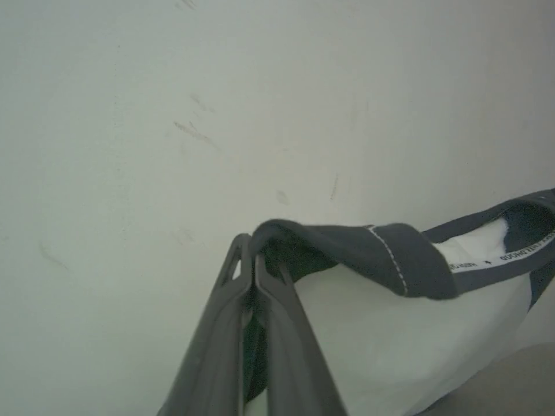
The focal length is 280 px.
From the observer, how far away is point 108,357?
238mm

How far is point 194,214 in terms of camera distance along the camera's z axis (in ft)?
0.771

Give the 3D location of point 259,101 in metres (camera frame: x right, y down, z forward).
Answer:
(-0.015, -0.088, 0.232)

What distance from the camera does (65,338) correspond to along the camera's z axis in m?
0.221

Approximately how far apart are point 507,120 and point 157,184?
1.344 feet

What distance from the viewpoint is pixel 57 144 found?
0.611 feet

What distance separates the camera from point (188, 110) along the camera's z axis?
21.3 centimetres

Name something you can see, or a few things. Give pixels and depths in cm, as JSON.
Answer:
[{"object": "pale wall", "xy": [68, 145], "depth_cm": 18.9}]

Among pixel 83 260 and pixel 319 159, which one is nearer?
pixel 83 260

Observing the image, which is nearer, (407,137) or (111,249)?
(111,249)

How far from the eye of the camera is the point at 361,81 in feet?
0.862

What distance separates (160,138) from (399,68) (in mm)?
231

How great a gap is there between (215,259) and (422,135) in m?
0.249

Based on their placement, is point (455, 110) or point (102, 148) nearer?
point (102, 148)

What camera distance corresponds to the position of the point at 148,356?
251mm

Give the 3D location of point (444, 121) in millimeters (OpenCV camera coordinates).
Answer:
(182, -95, 313)

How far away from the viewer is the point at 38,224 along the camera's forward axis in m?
0.194

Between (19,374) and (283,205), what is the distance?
0.258 metres
